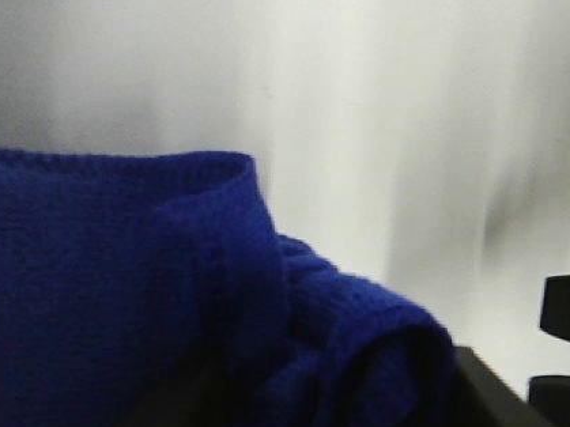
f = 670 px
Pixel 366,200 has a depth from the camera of 244 mm.
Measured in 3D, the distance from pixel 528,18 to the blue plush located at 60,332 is 248 mm.
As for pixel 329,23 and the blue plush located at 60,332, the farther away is pixel 329,23.
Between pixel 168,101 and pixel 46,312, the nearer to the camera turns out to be pixel 46,312.
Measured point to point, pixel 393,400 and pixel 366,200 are 148 mm apart.
